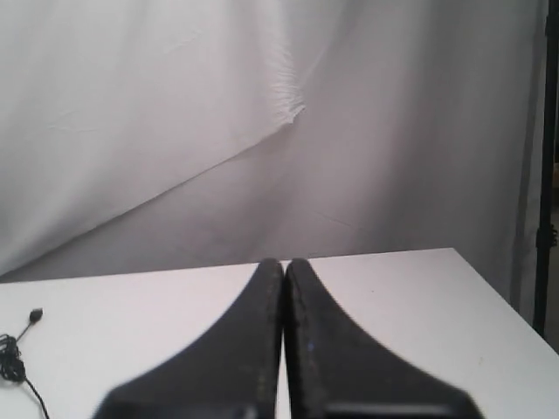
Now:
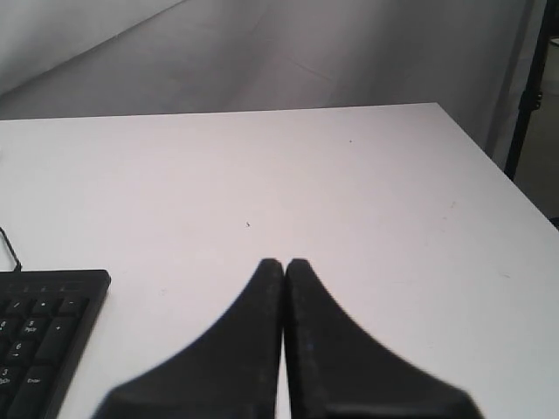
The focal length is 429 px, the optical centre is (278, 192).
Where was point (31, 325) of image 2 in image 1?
out of view
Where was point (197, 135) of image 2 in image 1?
[225, 290]
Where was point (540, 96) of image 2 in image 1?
[555, 234]
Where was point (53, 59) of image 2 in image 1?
[96, 221]
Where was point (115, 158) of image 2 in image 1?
[148, 317]
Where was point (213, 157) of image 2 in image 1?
hidden
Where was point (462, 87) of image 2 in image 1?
[476, 228]
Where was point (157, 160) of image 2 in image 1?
[187, 317]
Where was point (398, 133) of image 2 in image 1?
[419, 281]
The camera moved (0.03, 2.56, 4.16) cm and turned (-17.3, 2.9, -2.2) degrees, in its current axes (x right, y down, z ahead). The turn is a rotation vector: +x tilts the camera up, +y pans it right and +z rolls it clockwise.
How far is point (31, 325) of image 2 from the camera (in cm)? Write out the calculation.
In image 1: out of view, so can't triangulate
Estimated depth ≈ 31.1 cm
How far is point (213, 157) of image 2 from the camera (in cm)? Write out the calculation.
In image 1: hidden, so can't triangulate
Estimated depth ≈ 56.3 cm
